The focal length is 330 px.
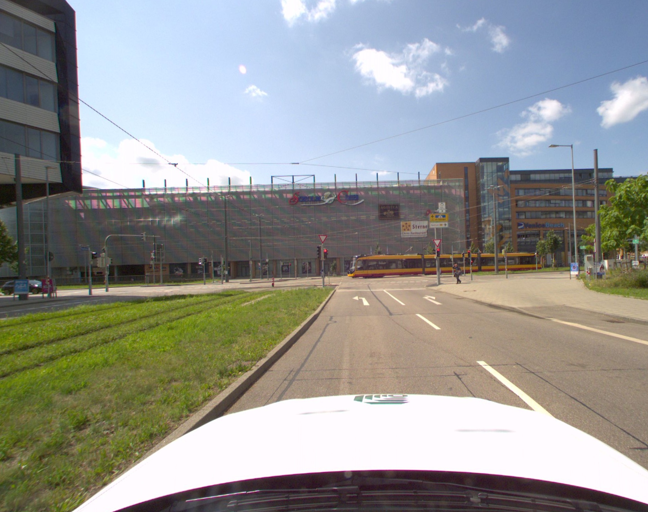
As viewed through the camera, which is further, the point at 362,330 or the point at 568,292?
the point at 568,292

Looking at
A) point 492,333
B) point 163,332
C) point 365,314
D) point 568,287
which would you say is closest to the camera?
point 492,333

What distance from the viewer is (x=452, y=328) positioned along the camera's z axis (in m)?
7.91

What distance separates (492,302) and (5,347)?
1445cm

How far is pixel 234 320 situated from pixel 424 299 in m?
9.49

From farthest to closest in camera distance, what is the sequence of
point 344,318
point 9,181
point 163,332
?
1. point 9,181
2. point 344,318
3. point 163,332

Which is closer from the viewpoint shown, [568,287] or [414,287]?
[568,287]

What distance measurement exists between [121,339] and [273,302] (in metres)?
8.17

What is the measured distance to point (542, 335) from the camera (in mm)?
6562

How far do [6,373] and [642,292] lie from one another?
18005 mm

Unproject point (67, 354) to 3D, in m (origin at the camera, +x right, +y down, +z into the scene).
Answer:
(-4.61, 1.81, 6.87)

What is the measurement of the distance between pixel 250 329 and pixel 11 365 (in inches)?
155

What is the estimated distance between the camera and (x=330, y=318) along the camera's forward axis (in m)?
10.6

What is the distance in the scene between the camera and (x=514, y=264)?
5433 centimetres

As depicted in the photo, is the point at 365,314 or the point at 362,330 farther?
the point at 365,314

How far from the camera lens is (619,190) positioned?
49.3ft

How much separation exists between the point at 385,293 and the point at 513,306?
976 cm

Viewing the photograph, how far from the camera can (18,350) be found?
737cm

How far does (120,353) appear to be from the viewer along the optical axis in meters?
6.41

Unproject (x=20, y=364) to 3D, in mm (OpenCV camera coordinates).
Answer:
(-4812, 1760, 6169)

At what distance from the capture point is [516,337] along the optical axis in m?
6.52

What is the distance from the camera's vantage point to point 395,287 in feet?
85.0

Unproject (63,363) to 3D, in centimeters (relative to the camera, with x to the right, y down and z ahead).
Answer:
(-389, 164, 570)
